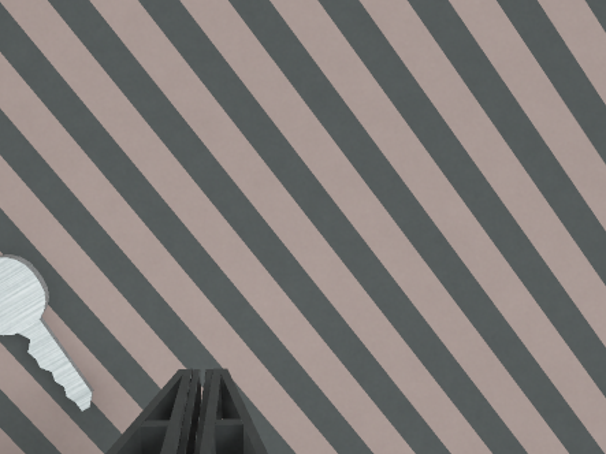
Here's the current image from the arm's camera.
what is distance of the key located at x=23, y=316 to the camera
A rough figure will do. 16 cm.
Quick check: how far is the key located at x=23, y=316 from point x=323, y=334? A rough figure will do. 8 cm.
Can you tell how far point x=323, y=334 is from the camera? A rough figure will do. 17 cm.
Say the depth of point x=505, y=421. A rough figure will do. 18 cm.
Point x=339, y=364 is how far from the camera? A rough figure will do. 17 cm.
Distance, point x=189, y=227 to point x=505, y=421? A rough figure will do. 10 cm.
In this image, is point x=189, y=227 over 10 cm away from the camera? Yes.
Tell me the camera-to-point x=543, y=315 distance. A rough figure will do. 17 cm.
